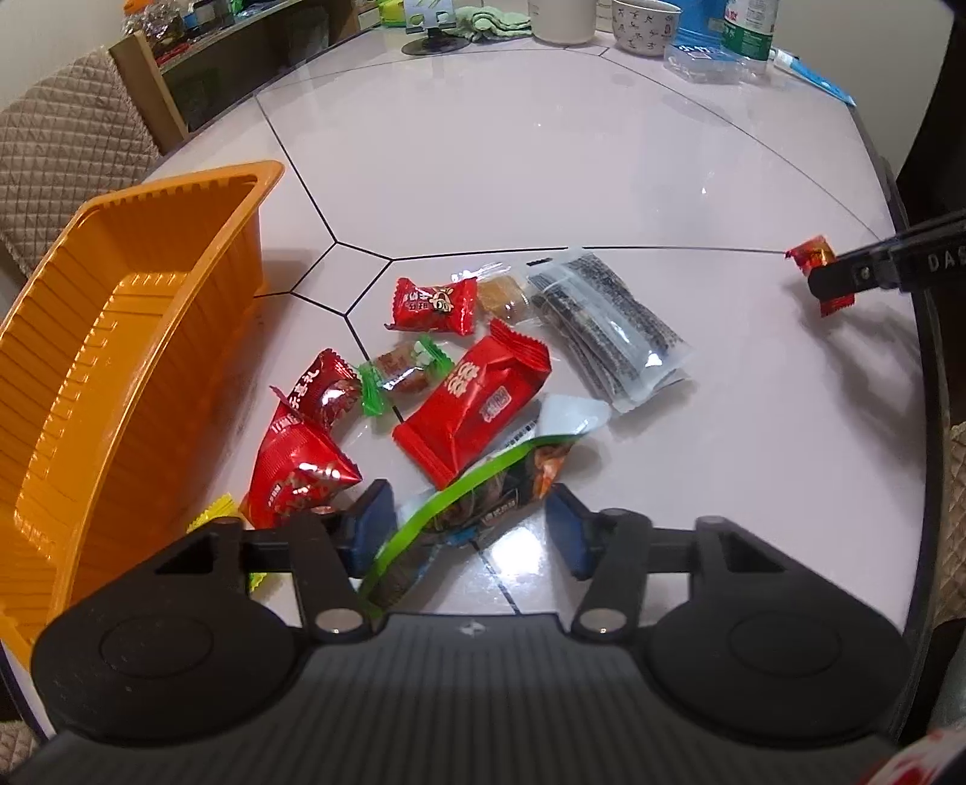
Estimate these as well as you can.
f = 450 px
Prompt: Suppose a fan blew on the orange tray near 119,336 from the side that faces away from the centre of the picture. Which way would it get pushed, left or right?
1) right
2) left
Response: 1

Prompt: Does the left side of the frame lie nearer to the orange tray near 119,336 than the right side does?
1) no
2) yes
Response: 2

